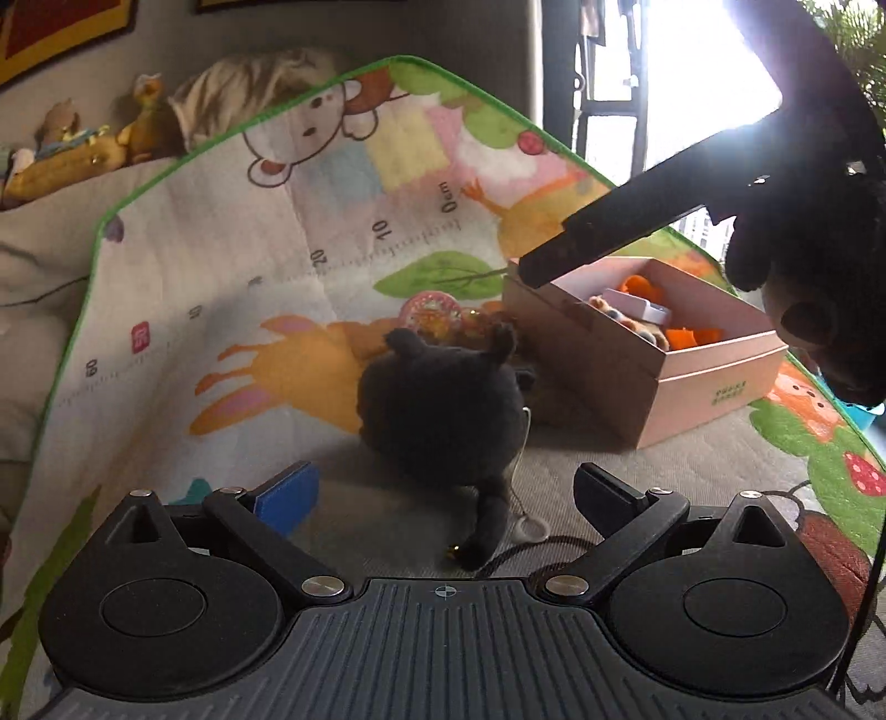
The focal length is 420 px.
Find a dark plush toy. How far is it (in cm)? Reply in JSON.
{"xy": [443, 421], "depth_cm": 18.7}
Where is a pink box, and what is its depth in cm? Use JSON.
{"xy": [715, 360], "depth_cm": 22.8}
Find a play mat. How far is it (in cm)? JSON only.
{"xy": [222, 250], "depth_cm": 54.4}
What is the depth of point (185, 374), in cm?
31.9
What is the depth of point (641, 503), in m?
0.10
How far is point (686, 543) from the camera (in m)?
0.08
